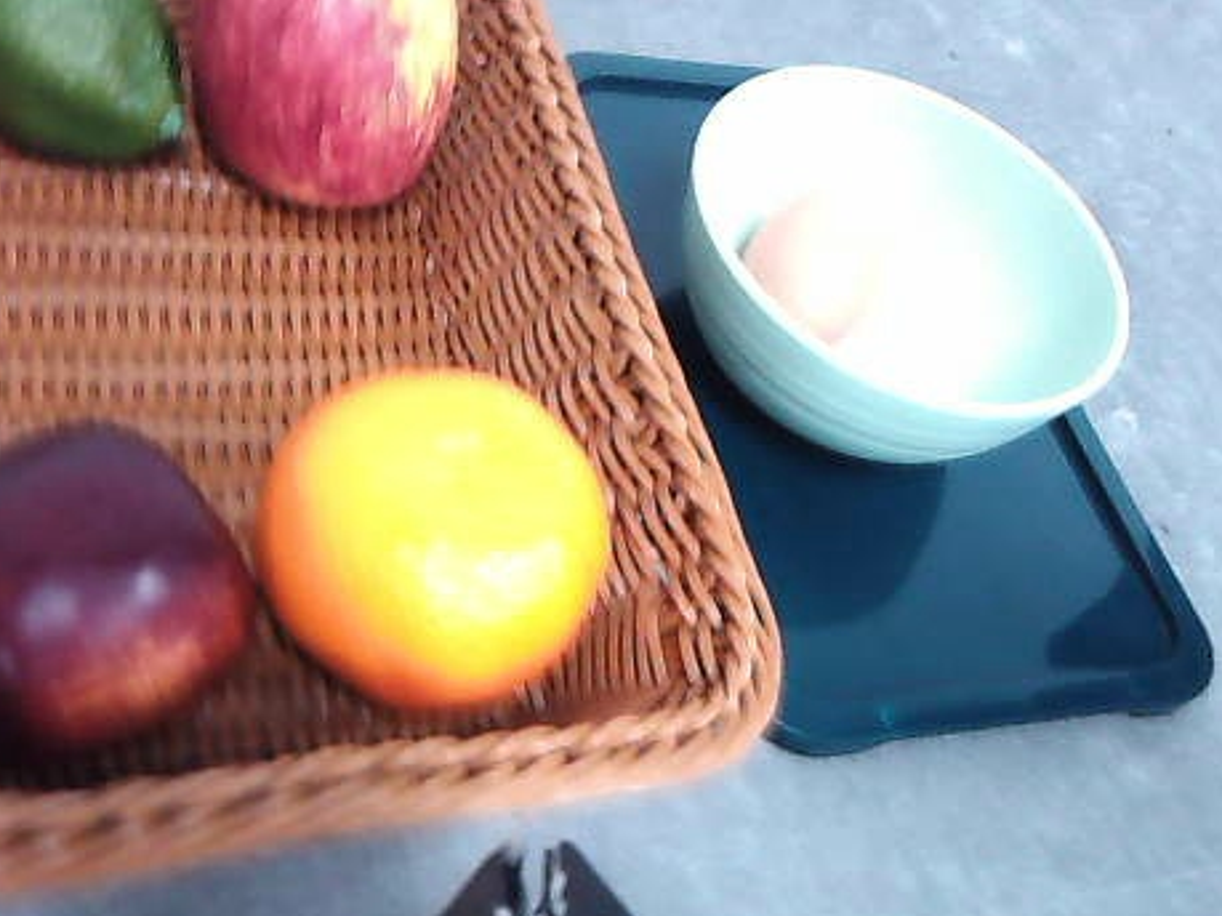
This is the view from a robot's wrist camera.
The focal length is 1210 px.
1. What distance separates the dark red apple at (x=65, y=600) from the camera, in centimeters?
Somewhere near 21.3 cm.
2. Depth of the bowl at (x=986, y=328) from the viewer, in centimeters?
Roughly 39.9 cm.
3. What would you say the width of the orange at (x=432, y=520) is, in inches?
I'd estimate 2.9 in.
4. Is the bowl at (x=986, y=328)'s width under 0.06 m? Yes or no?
No
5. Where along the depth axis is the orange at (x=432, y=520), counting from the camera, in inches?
Close to 9.5 in.
